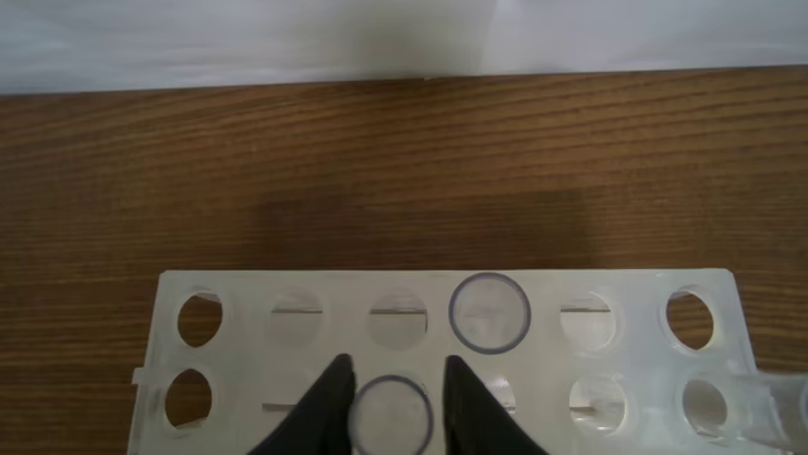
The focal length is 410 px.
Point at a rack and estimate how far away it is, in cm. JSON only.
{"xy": [253, 293], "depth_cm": 13.0}
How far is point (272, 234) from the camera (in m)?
0.233
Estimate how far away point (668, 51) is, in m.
0.242
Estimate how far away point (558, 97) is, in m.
0.252
